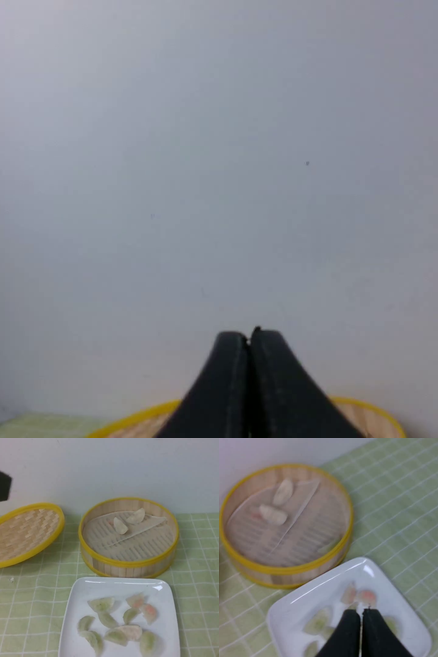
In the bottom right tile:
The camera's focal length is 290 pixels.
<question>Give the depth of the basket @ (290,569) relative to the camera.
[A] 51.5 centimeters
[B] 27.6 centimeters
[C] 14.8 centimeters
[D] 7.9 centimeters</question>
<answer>A</answer>
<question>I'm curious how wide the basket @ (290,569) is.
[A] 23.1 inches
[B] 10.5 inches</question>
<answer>B</answer>
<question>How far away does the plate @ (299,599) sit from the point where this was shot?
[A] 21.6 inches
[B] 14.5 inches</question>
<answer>A</answer>
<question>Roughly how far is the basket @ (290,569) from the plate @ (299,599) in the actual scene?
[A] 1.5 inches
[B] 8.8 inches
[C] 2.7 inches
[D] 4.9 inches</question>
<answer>C</answer>
